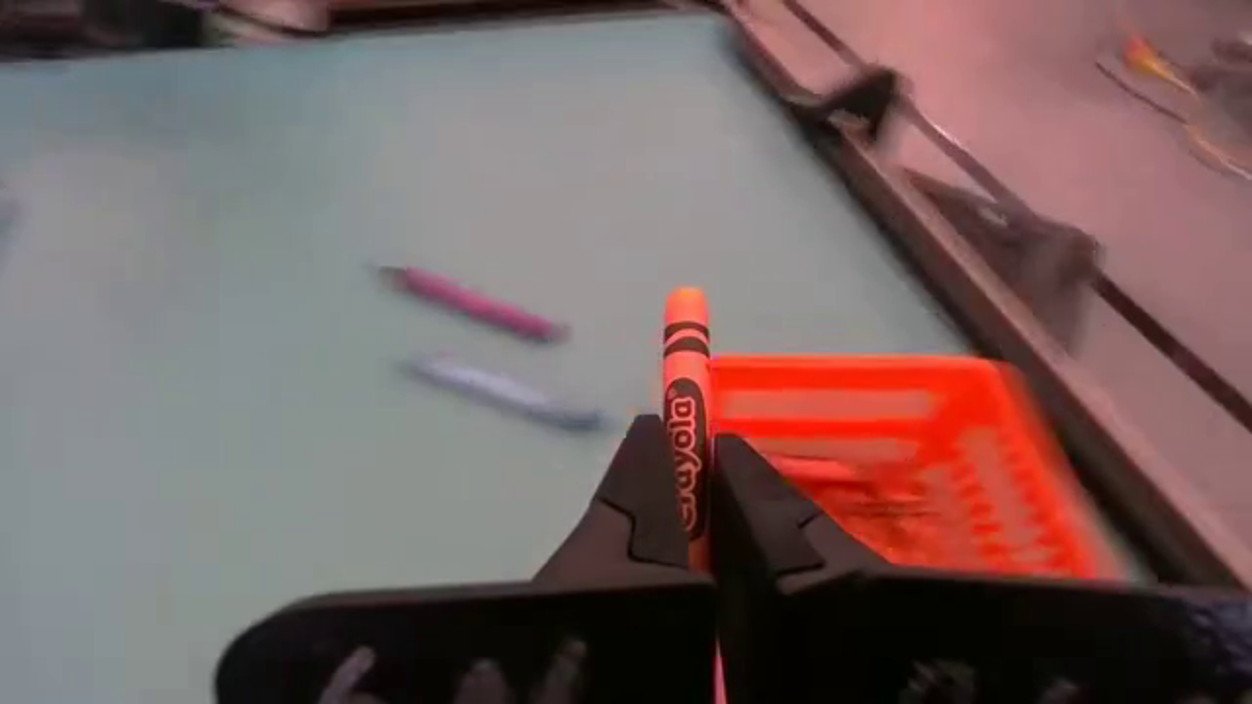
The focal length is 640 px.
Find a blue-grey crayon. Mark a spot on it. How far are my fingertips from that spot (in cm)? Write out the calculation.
Where the fingertips would meet: at (697, 467), depth ~ 10.9 cm
Blue-grey crayon: at (505, 392), depth ~ 26.0 cm
Forward = object depth - fingertip depth = 26.0 - 10.9 = 15.1 cm
Right of the fingertips ~ -6.4 cm
Down from the fingertips ~ -0.5 cm
Total distance = sqrt(forward**2 + right**2 + down**2) = sqrt(15.1**2 + (-6.4)**2 + (-0.5)**2) = 16.4 cm
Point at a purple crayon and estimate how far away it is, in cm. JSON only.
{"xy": [470, 304], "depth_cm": 28.5}
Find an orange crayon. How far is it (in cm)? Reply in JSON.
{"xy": [683, 362], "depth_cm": 10.9}
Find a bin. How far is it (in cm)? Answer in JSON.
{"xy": [920, 460], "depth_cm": 23.1}
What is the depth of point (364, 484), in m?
0.232
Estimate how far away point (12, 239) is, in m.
0.295
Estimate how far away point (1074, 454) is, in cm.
25.7
